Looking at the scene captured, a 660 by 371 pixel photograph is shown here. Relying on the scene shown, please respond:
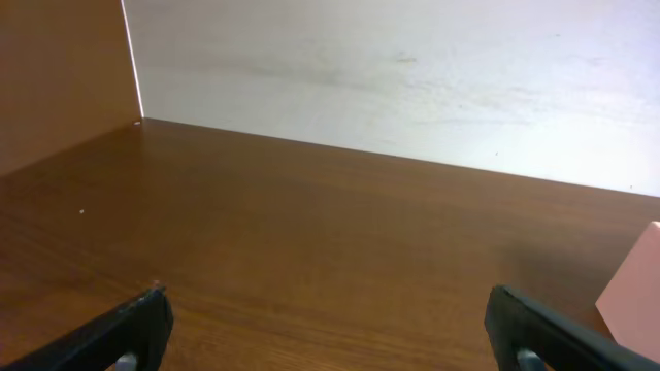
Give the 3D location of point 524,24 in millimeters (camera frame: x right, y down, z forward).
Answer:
(283, -238, 487)

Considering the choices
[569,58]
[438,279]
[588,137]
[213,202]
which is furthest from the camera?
[588,137]

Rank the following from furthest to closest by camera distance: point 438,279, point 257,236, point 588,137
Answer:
point 588,137 → point 257,236 → point 438,279

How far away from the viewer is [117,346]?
7.2 cm

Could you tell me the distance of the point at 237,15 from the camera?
1.879 feet

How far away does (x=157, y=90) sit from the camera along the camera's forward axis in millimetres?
672

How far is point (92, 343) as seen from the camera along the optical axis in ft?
0.213

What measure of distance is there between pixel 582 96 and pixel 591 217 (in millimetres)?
188

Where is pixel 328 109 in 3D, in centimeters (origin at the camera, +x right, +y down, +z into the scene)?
(-0.6, -14.0, 61.4)

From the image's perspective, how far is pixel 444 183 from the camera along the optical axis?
539 millimetres

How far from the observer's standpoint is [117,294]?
299 millimetres

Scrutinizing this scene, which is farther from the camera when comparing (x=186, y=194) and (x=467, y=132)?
(x=467, y=132)

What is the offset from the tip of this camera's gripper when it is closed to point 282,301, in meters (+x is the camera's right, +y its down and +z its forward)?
(-0.045, 0.072, 0.212)

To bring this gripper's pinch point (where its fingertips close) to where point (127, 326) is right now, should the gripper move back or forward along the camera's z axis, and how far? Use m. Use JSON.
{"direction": "back", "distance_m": 0.020}

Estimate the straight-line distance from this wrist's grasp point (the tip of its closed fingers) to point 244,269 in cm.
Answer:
26.5

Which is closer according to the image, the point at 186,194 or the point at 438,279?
the point at 438,279

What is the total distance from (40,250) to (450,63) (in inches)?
23.12

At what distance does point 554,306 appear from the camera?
326 mm

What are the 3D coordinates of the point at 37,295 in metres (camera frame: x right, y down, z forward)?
(-0.258, 0.096, 0.291)

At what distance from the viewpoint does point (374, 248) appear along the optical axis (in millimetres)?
384

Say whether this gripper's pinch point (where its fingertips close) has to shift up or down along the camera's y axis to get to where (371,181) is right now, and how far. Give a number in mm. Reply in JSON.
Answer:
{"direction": "up", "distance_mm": 41}

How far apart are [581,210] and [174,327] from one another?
0.556m

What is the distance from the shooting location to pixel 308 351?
265mm

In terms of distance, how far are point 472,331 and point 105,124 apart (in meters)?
0.681

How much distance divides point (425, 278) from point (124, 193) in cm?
39.9

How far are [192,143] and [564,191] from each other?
64.5 cm

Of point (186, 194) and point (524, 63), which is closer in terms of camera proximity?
point (186, 194)
